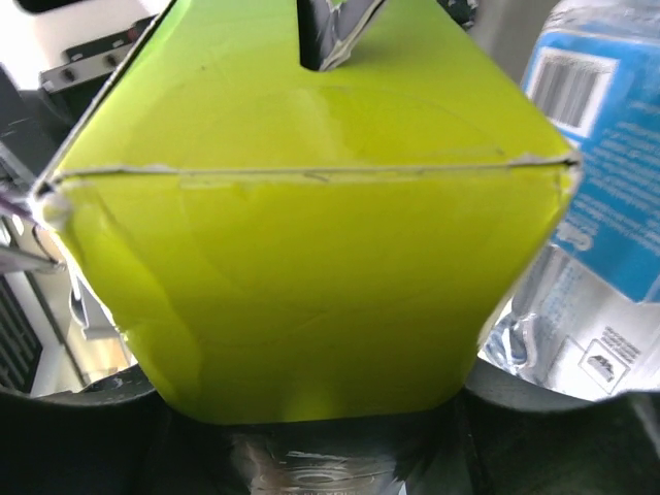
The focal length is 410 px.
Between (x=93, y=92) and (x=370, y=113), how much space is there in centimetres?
20.4

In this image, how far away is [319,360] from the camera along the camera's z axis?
6.1 cm

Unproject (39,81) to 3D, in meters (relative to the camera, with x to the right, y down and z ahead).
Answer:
(-0.137, -0.080, 0.189)

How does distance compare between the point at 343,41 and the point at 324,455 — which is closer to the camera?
the point at 343,41

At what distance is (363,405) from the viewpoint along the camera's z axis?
72mm

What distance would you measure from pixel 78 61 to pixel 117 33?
2.3 centimetres

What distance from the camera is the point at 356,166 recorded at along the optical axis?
0.044 m

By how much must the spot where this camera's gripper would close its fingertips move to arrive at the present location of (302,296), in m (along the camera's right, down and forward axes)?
(0.000, -0.014, -0.097)

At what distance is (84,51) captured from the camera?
0.192 meters

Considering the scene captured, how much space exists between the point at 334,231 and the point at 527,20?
0.609 feet

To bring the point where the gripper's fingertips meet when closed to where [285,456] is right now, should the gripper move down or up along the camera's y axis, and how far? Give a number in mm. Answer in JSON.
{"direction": "down", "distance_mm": 23}

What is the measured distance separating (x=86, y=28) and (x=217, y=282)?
207 millimetres

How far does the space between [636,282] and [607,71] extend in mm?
66

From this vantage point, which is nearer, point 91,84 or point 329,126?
point 329,126

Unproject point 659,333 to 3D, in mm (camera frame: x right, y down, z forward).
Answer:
(112, 28, 136)

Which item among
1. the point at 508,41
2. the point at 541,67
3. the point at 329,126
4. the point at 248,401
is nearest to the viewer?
the point at 329,126

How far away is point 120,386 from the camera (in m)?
0.072

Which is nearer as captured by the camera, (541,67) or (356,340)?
(356,340)

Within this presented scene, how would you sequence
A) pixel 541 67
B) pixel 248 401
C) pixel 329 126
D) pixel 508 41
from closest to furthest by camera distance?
pixel 329 126 < pixel 248 401 < pixel 541 67 < pixel 508 41

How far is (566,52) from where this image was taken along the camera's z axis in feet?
0.457

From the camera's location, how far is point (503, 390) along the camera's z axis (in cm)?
7.0

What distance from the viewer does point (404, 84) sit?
0.177 feet

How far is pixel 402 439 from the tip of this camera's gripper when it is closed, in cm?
7.2

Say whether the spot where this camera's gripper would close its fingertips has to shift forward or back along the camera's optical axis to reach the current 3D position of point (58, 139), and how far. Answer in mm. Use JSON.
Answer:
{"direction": "forward", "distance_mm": 31}

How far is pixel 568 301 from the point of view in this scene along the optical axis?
0.167m

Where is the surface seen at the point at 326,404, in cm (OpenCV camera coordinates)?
(-0.1, 2.7, 7.1)

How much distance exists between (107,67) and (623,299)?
24.6 centimetres
